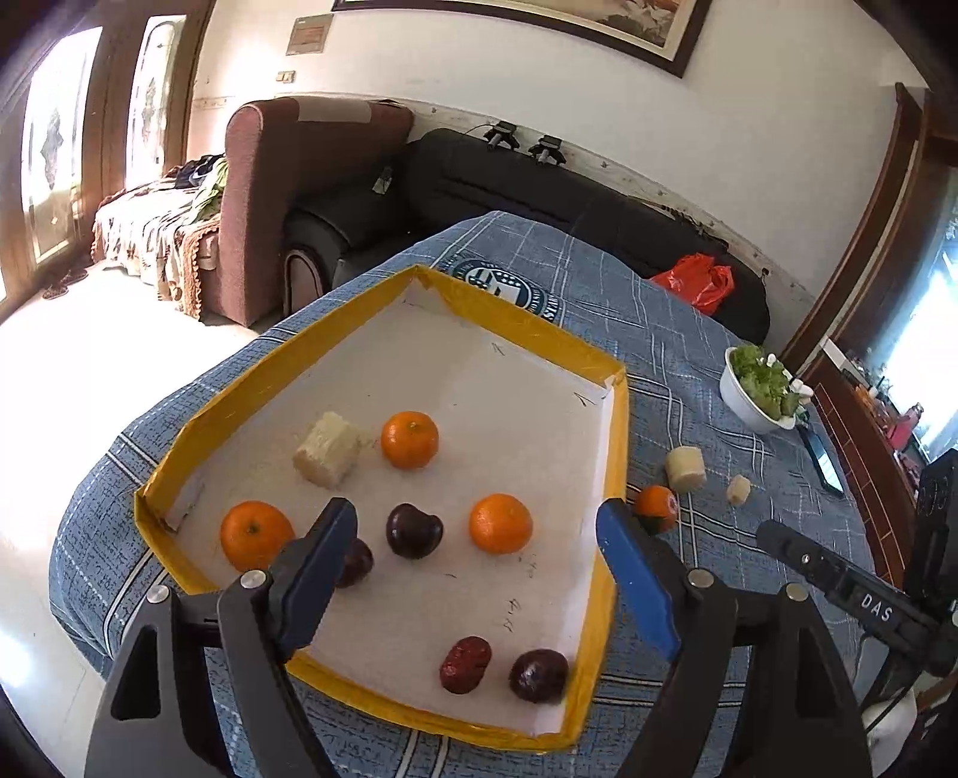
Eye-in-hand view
[request] In the real world, how wide is the orange at (x=500, y=522)? I need it in cm. Reply in plain English.
[reply] I'd put it at 3.5 cm.
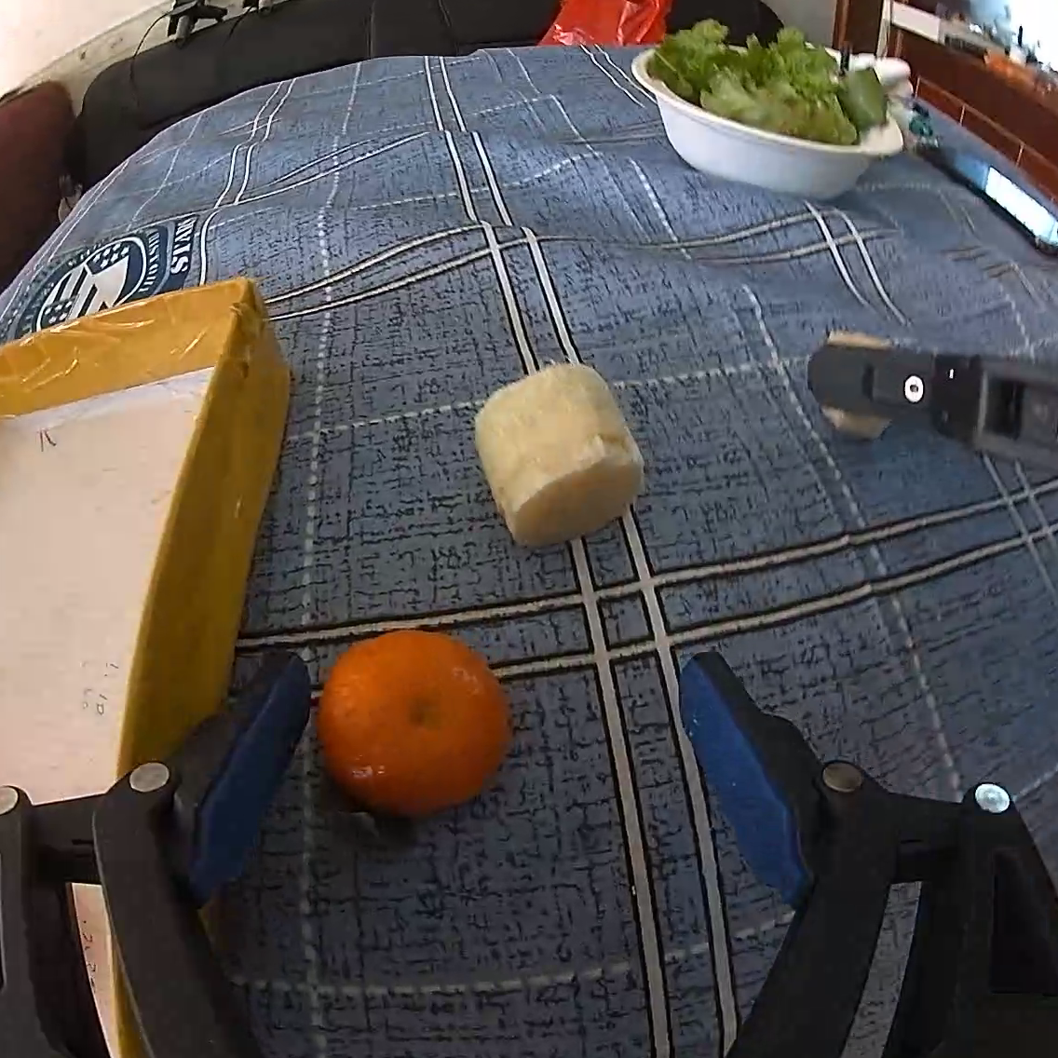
[request] In the real world, how wide is the pale cut chunk at (x=562, y=459)? I need it in cm. Reply in plain English.
[reply] I'd put it at 3.4 cm.
